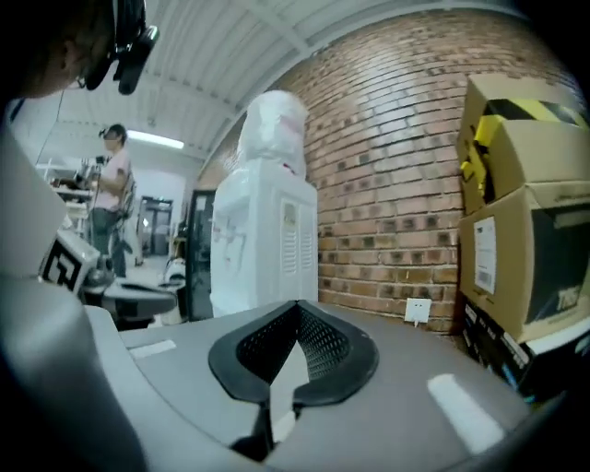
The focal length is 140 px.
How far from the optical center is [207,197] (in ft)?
3.171

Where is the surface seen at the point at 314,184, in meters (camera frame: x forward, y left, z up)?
(0.704, -0.095, 0.249)

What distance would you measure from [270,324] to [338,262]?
1.843ft

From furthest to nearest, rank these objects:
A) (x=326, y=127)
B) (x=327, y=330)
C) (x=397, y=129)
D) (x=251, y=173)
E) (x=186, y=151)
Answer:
1. (x=186, y=151)
2. (x=326, y=127)
3. (x=397, y=129)
4. (x=251, y=173)
5. (x=327, y=330)

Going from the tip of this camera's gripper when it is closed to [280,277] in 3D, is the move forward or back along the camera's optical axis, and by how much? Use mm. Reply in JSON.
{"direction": "forward", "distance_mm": 242}

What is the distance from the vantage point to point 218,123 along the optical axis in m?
2.178

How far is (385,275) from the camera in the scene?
1.502ft

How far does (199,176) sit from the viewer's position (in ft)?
10.775

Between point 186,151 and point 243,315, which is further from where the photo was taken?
point 186,151

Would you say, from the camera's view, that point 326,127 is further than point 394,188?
Yes

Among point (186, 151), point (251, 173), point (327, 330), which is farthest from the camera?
point (186, 151)

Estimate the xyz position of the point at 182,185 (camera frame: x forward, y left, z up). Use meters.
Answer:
(3.017, 3.059, 1.247)

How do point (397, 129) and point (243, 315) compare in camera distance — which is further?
point (397, 129)

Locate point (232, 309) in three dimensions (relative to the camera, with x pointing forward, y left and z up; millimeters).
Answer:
(323, 171, -206)

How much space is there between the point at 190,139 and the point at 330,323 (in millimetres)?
4131

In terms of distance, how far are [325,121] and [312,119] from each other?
0.423ft

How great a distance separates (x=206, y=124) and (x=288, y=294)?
11.529ft

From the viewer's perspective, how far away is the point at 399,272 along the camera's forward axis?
426 millimetres

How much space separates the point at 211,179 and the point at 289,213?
100.47 inches

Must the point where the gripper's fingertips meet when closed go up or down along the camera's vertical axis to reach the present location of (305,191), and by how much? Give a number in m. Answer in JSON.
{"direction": "up", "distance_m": 0.194}

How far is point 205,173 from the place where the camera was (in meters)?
2.802

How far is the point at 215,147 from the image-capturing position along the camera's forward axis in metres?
2.473

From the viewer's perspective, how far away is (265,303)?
29.9cm

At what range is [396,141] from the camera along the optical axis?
1.433ft

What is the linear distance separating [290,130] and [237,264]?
506 mm

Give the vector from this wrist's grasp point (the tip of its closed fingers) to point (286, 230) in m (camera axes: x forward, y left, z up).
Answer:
(0.275, 0.022, 0.059)

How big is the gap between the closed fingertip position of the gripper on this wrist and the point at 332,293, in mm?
567
